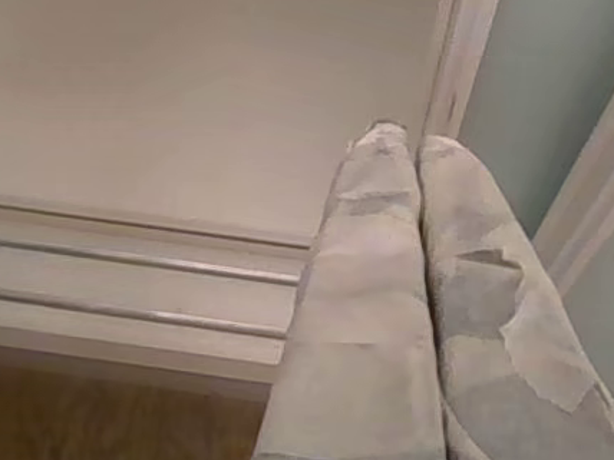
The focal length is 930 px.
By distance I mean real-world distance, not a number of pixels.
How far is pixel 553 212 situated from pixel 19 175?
1.508ft

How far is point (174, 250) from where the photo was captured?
0.716 metres

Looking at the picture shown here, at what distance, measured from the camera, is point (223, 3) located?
2.617ft

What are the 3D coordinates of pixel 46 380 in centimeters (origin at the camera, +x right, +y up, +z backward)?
(-21.0, -12.1, -74.7)

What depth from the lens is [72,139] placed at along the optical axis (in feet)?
2.443

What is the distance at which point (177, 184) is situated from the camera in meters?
0.732

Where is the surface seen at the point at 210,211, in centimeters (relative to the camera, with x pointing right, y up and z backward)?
(-7.6, 1.5, -72.5)

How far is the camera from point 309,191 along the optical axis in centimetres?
72.8

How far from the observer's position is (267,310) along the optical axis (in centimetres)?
69.7

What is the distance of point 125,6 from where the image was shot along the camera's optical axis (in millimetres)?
794

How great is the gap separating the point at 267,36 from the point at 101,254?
234mm

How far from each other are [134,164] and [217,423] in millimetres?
217

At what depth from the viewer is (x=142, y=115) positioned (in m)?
0.754

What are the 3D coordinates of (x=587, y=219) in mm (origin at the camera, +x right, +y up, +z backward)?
(123, 4, -402)

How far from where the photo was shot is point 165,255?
2.345 ft
